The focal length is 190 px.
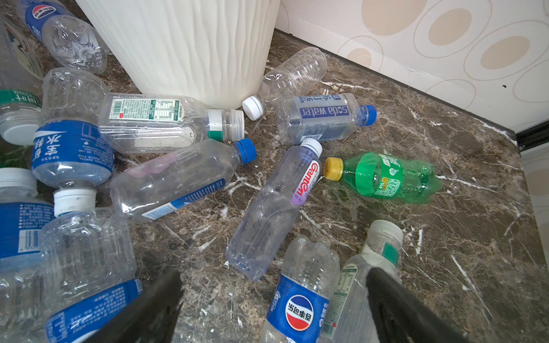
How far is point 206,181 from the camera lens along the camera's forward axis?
22.0 centimetres

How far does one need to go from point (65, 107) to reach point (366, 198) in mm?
398

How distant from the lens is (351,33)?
40.6 cm

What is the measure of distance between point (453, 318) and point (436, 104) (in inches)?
14.51

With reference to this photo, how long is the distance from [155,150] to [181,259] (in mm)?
135

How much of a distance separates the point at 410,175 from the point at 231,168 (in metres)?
0.236

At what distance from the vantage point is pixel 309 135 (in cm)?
28.2

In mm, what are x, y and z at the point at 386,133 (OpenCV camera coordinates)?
(209, -63, 357)

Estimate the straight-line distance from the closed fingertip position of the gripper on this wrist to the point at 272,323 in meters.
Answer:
0.125

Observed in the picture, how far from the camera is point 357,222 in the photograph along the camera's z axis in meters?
0.285

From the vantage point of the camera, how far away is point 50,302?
155 millimetres

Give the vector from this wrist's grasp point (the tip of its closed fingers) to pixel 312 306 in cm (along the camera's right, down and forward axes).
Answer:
(3.8, 7.3, 9.0)

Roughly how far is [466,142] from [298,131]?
0.372 m

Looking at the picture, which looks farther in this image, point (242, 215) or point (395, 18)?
point (395, 18)

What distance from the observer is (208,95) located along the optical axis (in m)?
0.258

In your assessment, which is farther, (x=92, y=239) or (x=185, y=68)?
(x=185, y=68)

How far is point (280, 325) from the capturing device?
180mm

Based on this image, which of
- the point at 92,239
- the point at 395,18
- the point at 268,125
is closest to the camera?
the point at 92,239

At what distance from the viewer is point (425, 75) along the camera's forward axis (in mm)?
422

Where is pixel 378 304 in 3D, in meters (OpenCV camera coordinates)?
(0.046, 0.055, 0.084)

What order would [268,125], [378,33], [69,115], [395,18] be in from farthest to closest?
[378,33]
[395,18]
[268,125]
[69,115]

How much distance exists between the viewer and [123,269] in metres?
0.180

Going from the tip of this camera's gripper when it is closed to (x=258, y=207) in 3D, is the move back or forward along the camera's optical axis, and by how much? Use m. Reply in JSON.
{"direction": "forward", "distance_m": 0.125}

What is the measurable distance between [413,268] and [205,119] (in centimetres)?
35.0

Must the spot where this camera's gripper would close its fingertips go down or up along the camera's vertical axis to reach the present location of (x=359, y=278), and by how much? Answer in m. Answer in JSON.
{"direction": "down", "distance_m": 0.063}

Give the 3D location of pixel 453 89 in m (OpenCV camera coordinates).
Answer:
(0.398, -0.167, 0.426)

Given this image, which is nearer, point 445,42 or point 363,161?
point 363,161
